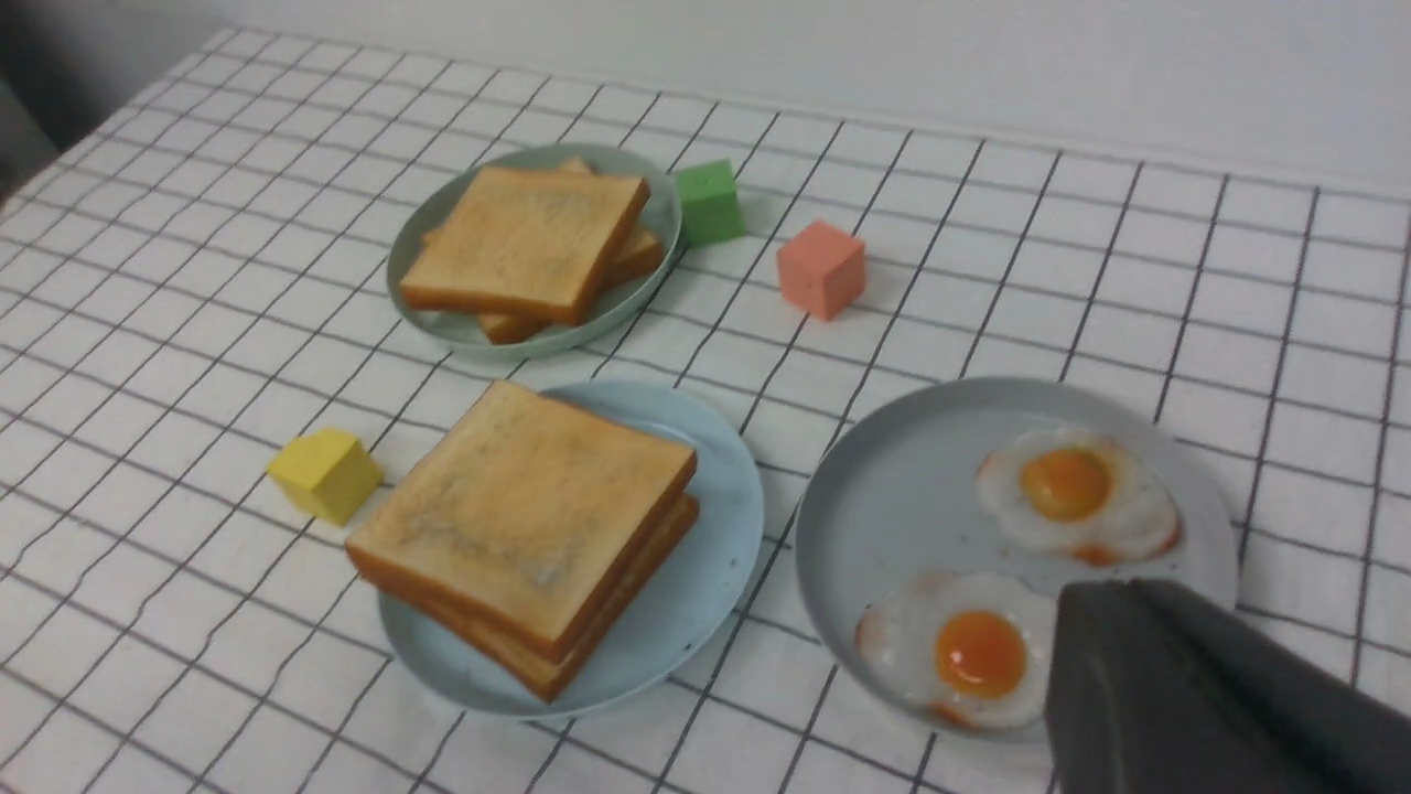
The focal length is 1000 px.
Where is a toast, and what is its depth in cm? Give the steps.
Location: (507, 533)
Edge pixels: (450, 608), (587, 411)
Span in pixels = sqrt((587 - 450)**2 + (608 - 411)**2) = 240 px
Real span ~ 11.6 cm
Depth = focal length * real span / span in pixels = 1000 * 11.6 / 240 = 48.3 cm
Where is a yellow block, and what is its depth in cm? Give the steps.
Location: (325, 472)
Edge pixels: (296, 505), (357, 438)
Span in pixels = sqrt((357 - 296)**2 + (505 - 438)**2) = 91 px
Real span ~ 5.0 cm
Depth = focal length * real span / span in pixels = 1000 * 5.0 / 91 = 54.9 cm
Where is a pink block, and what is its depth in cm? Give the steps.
Location: (820, 257)
Edge pixels: (787, 299), (858, 239)
Span in pixels = sqrt((858 - 787)**2 + (299 - 239)**2) = 93 px
Real span ~ 5.4 cm
Depth = focal length * real span / span in pixels = 1000 * 5.4 / 93 = 58.1 cm
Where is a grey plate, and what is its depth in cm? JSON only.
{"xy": [894, 522], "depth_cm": 48.0}
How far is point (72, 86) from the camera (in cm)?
118.8
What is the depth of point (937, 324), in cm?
56.3
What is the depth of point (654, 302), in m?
0.62
